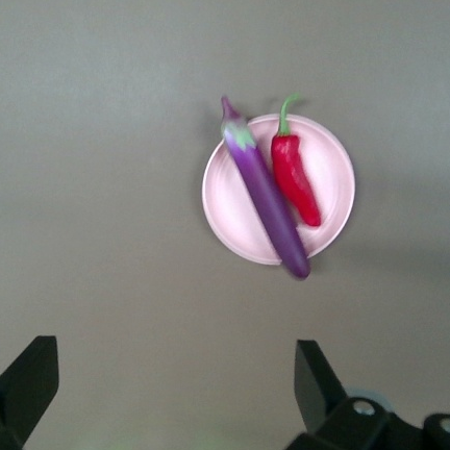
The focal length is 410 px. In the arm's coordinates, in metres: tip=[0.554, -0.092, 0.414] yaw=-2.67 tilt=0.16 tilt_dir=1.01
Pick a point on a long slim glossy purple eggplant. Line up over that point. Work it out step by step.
Long slim glossy purple eggplant: at (269, 203)
Going straight down, the gripper lands at: (234, 205)
Gap right in the picture ≈ 0.047 m
Gap up in the picture ≈ 0.010 m
Picture right, in the arm's axes = (cos(yaw), sin(yaw)) = (cos(-2.67), sin(-2.67)) = (-0.891, -0.454)
Picture up, in the arm's axes = (-sin(yaw), cos(yaw)) = (0.454, -0.891)
Move = gap right * picture right + gap up * picture up = 0.047 * (-0.891, -0.454) + 0.010 * (0.454, -0.891) = (-0.037, -0.030) m
New position = tip + move = (0.554, -0.092) + (-0.037, -0.030) = (0.517, -0.122) m
Length of the move = sqrt((-0.037)^2 + (-0.030)^2) = 0.048 m
Lined up before moving (within 0.02 m)? 0.048 >= 0.02, so no
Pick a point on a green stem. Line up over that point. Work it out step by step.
Green stem: at (283, 130)
Going straight down, the gripper lands at: (234, 205)
Gap right in the picture ≈ 0.065 m
Gap up in the picture ≈ 0.101 m
Picture right, in the arm's axes = (cos(yaw), sin(yaw)) = (cos(-2.67), sin(-2.67)) = (-0.891, -0.454)
Picture up, in the arm's axes = (-sin(yaw), cos(yaw)) = (0.454, -0.891)
Move = gap right * picture right + gap up * picture up = 0.065 * (-0.891, -0.454) + 0.101 * (0.454, -0.891) = (-0.012, -0.120) m
New position = tip + move = (0.554, -0.092) + (-0.012, -0.120) = (0.542, -0.212) m
Length of the move = sqrt((-0.012)^2 + (-0.120)^2) = 0.121 m
Lined up before moving (within 0.02 m)? 0.121 >= 0.02, so no
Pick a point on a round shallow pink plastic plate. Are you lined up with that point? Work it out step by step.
Round shallow pink plastic plate: at (230, 210)
Going straight down, the gripper lands at: (234, 205)
Gap right in the picture ≈ -0.005 m
Gap up in the picture ≈ -0.008 m
Picture right, in the arm's axes = (cos(yaw), sin(yaw)) = (cos(-2.67), sin(-2.67)) = (-0.891, -0.454)
Picture up, in the arm's axes = (-sin(yaw), cos(yaw)) = (0.454, -0.891)
Move = gap right * picture right + gap up * picture up = -0.005 * (-0.891, -0.454) + (-0.008) * (0.454, -0.891) = (0.001, 0.009) m
New position = tip + move = (0.554, -0.092) + (0.001, 0.009) = (0.555, -0.083) m
Length of the move = sqrt(0.001^2 + 0.009^2) = 0.009 m
Lined up (within 0.02 m)? 0.009 < 0.02, so yes
